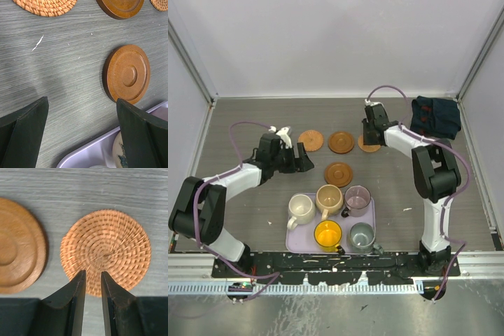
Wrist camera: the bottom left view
1. The brown coaster at (7, 244) — depth? I need it in cm. Just the number.
16.7
2. Must the end effector translate rightward to align with the brown coaster at (7, 244)?
No
